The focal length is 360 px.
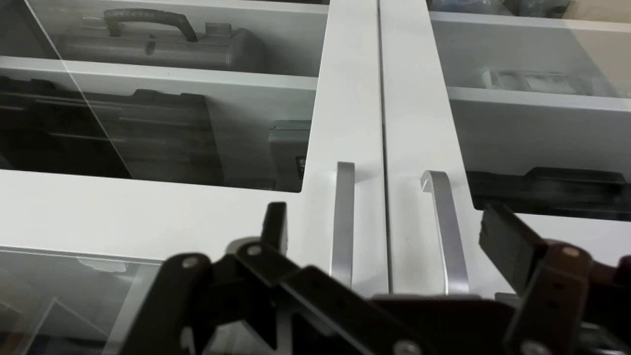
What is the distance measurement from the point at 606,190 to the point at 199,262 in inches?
22.74

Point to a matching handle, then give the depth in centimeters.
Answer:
(343, 222), 23.1 centimeters

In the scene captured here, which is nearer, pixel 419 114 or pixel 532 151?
pixel 419 114

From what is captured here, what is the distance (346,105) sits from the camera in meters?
0.345

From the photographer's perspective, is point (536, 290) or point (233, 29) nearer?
point (536, 290)

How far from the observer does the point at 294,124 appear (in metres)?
0.488

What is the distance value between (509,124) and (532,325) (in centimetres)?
45.2

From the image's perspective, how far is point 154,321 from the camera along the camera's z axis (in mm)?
84

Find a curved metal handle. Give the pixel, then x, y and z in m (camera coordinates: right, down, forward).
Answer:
[450, 231], at (0.085, 0.034, 0.231)

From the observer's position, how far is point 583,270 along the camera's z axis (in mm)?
106

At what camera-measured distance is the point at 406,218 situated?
0.267m

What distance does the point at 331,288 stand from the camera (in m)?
0.090

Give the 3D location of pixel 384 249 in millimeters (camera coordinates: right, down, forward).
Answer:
(46, 48, 248)

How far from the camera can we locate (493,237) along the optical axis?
0.493ft

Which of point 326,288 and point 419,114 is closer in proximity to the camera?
point 326,288

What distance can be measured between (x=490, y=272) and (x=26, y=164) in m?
0.618

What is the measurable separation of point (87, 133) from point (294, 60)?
0.344m

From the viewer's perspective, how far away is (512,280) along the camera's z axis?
0.135 meters

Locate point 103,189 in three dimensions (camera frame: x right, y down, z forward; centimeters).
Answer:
(-16.9, 0.9, 28.5)
